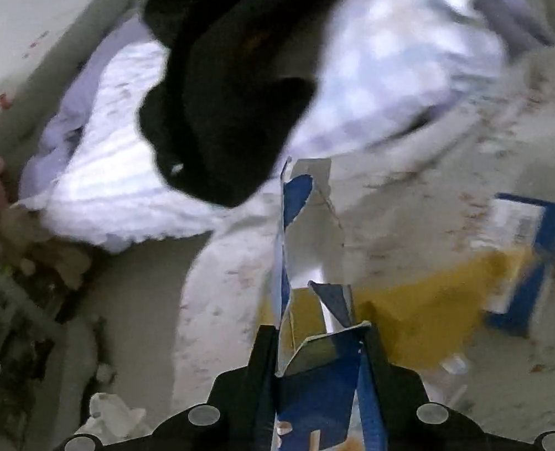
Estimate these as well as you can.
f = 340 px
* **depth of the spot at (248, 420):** 74 millimetres
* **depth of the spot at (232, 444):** 69 millimetres
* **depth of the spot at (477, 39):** 201 millimetres
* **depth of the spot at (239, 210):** 428 millimetres
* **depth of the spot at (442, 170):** 283 millimetres
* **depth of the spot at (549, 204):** 196 millimetres
